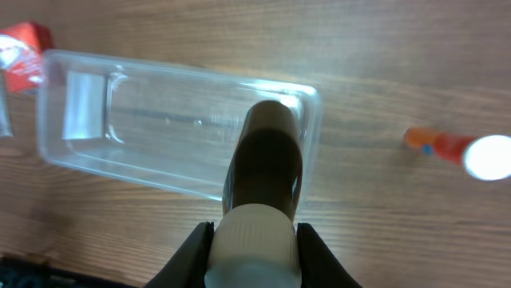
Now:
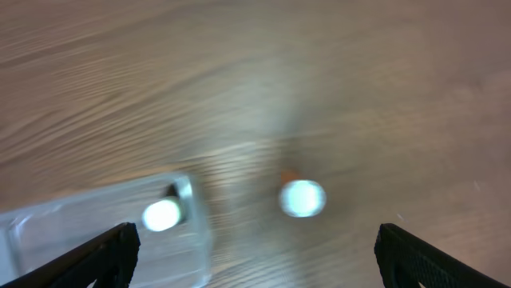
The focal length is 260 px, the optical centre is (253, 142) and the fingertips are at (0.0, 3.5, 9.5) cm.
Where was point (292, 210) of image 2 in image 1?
[466, 165]
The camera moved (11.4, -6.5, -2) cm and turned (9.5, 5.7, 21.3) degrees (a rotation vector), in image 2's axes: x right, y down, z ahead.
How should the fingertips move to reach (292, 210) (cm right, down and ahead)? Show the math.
In image 1: (466, 165)
Lens distortion: small
Without the rotation = (466, 165) rotated by (-9.5, -5.7, -21.3) degrees = (429, 135)
Parallax in x = 429 - 292 = 137 px
Pixels from centre = 429 - 253 = 176 px
Depth = (focal length * move right - pixels from centre * move ahead) / parallax = (260 * 11.4 - 176 * (-2)) / 137 = (2964 - (-352)) / 137 = 3316 / 137 = 24.2 cm
Right of the camera = (x - centre x) * depth / focal length = (292 - 253) * 24.2 / 260 = 3.6 cm
Down from the camera = (y - centre y) * depth / focal length = (210 - 142) * 24.2 / 260 = 6.3 cm
Offset = (right, down, depth) - fingertips = (3.6, 6.3, 24.2) - (0.0, 3.5, 9.5) = (3.6, 2.8, 14.7) cm
Between the fingers? no
